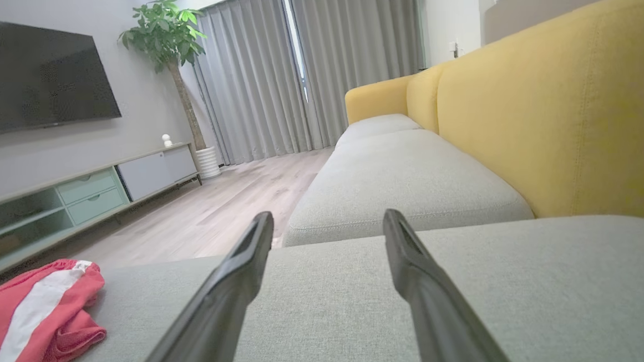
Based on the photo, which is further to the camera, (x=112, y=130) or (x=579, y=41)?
(x=112, y=130)

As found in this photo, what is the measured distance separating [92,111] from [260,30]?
6.876 feet

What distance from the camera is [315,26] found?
3.344 meters

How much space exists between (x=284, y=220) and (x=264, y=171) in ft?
5.230

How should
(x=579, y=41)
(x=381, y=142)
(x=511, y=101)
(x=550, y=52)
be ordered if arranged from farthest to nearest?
1. (x=381, y=142)
2. (x=511, y=101)
3. (x=550, y=52)
4. (x=579, y=41)

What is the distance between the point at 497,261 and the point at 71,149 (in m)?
2.811

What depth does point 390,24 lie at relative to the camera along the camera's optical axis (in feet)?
10.496

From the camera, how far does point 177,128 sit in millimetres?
3269

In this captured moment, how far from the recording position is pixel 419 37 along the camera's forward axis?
3.184m

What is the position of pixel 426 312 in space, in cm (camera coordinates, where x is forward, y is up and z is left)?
(6.8, -3.4, -2.7)

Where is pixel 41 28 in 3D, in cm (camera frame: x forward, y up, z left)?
(195.5, 111.9, 204.9)

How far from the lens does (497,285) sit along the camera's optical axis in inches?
10.85

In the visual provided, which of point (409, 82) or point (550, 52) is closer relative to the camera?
point (550, 52)

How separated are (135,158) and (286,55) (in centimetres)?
215.1

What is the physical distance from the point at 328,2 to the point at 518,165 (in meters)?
3.344

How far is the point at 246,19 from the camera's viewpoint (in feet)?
11.316

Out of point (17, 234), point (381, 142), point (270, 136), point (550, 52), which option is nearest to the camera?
point (550, 52)

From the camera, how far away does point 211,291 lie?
0.228 feet

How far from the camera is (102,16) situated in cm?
255.6

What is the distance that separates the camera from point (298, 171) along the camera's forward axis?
268.4cm

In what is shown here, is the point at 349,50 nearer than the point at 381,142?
No

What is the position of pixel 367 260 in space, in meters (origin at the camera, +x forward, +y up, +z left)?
(0.371, -0.110, -0.063)

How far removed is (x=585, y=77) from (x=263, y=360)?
0.616 meters
